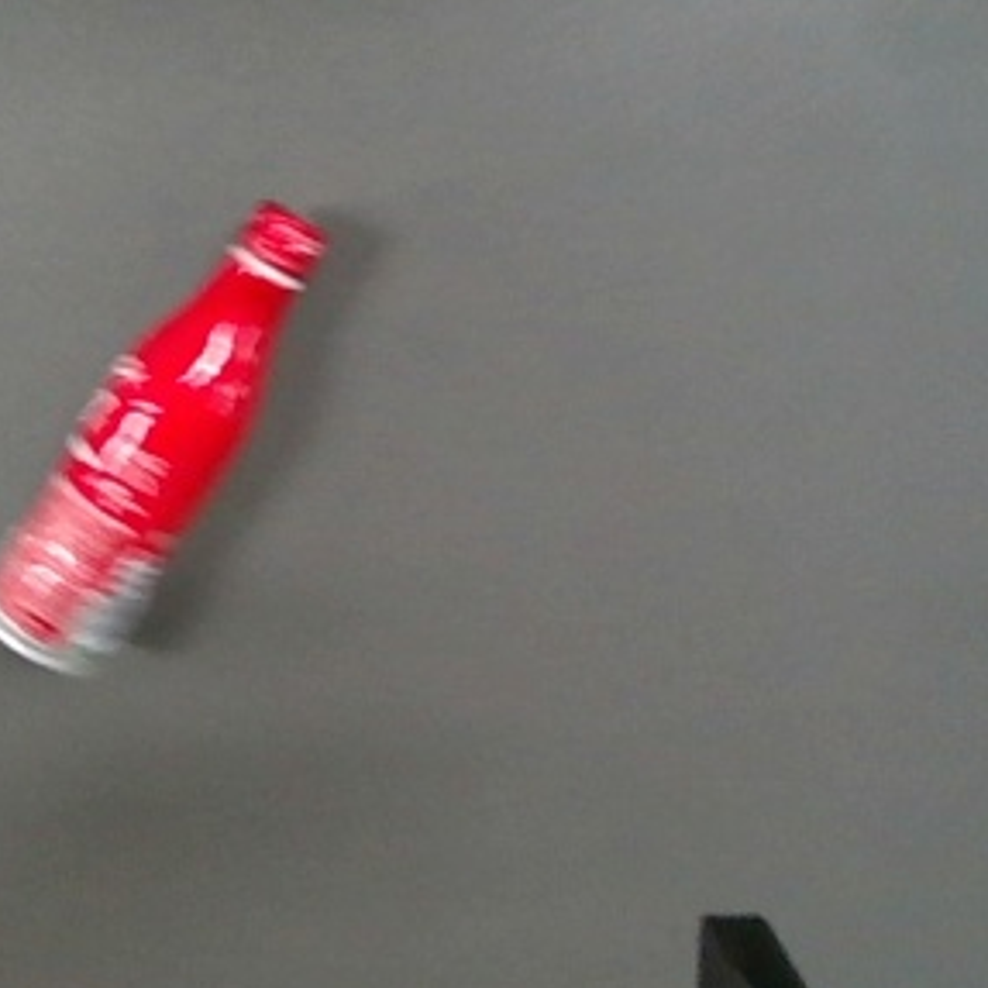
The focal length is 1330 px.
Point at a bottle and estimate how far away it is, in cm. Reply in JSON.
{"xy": [67, 586], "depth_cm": 47.6}
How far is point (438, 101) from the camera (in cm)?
47.1
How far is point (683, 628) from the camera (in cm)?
50.6
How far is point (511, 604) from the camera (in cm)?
51.2
